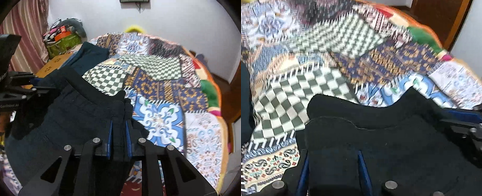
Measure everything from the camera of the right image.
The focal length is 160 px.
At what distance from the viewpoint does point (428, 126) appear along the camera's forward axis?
17.9 centimetres

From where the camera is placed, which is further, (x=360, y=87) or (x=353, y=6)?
(x=353, y=6)

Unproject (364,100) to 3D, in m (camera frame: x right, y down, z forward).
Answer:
(0.005, 0.003, 0.271)

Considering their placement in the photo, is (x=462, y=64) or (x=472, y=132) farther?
(x=462, y=64)

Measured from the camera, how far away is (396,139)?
0.159m

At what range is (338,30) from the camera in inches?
17.98

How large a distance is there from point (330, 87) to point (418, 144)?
165 millimetres

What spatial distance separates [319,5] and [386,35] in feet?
0.926

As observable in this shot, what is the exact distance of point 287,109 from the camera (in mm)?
211

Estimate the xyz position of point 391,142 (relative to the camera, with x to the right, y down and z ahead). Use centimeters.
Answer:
(3.0, 4.3, 15.4)

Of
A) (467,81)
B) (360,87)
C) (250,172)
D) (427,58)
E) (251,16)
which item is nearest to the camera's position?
(250,172)

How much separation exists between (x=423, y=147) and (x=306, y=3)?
0.592 meters

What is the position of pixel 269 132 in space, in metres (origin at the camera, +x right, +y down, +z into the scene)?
(-0.123, 0.046, 0.191)

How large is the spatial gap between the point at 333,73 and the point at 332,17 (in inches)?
12.86

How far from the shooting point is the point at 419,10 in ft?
6.238

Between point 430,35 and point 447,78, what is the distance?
0.639 ft

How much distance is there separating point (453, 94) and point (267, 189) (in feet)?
1.148

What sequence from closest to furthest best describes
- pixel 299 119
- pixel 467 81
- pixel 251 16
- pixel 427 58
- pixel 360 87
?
1. pixel 299 119
2. pixel 360 87
3. pixel 467 81
4. pixel 427 58
5. pixel 251 16

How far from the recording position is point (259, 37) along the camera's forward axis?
0.418m

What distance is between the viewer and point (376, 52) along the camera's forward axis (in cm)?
40.3

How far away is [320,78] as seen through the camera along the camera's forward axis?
26.5cm

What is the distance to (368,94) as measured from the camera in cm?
27.4

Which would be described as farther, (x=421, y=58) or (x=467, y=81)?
(x=421, y=58)
